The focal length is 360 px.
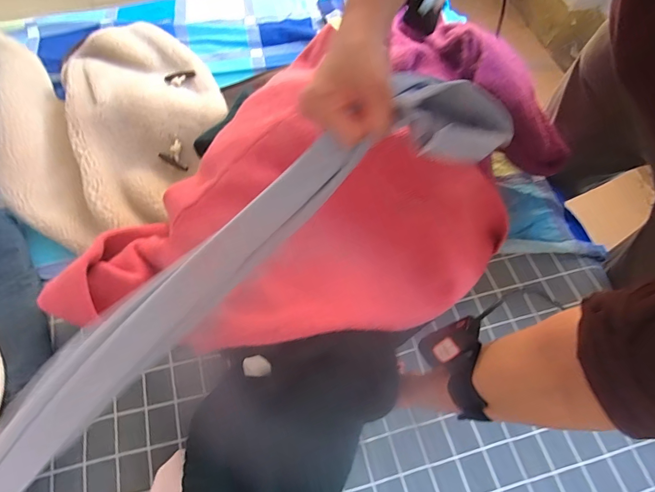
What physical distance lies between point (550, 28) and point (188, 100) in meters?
1.528

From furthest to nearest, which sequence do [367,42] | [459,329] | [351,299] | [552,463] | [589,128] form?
1. [589,128]
2. [552,463]
3. [351,299]
4. [459,329]
5. [367,42]

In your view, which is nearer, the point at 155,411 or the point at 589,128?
the point at 155,411

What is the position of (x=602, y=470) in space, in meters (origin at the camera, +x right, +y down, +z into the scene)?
(0.360, 0.294, 0.477)

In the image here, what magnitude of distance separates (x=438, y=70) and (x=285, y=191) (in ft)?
0.954

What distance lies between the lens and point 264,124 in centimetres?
44.9

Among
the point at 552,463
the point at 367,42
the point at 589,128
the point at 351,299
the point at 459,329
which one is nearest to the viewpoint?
the point at 367,42

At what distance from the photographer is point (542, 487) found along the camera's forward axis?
47.0cm

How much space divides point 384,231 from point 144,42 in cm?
63.9

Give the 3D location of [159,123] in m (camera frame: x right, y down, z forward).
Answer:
(-0.285, -0.208, 0.616)

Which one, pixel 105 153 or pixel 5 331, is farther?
pixel 105 153

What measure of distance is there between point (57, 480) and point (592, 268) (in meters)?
0.823

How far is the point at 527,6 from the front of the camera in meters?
1.457

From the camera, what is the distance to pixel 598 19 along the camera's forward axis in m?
1.376

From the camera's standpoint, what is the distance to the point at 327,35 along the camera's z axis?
51.7 centimetres

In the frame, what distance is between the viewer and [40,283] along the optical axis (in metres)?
0.546

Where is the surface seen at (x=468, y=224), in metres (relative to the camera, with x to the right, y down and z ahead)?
(0.183, -0.028, 0.474)

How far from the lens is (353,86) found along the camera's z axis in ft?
0.932

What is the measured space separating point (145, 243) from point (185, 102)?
282 mm

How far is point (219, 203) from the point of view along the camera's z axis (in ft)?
1.435

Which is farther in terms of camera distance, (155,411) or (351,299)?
(155,411)

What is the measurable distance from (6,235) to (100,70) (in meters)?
0.338

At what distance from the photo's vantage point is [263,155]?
0.435m
